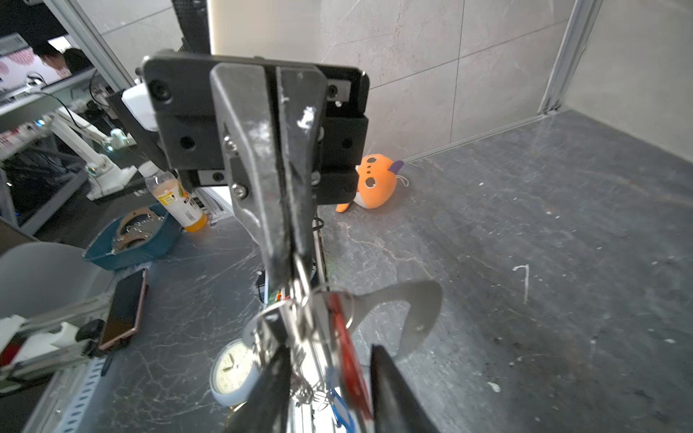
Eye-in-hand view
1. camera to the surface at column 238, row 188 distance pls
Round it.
The surface at column 238, row 188 sits about 11 cm away.
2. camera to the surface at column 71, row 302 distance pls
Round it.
The surface at column 71, row 302 sits about 77 cm away.
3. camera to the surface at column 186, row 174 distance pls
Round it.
The surface at column 186, row 174 sits about 13 cm away.
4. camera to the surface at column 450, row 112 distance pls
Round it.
The surface at column 450, row 112 sits about 68 cm away.
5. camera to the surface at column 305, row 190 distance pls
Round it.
The surface at column 305, row 190 sits about 7 cm away.
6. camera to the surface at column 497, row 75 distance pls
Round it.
The surface at column 497, row 75 sits about 64 cm away.
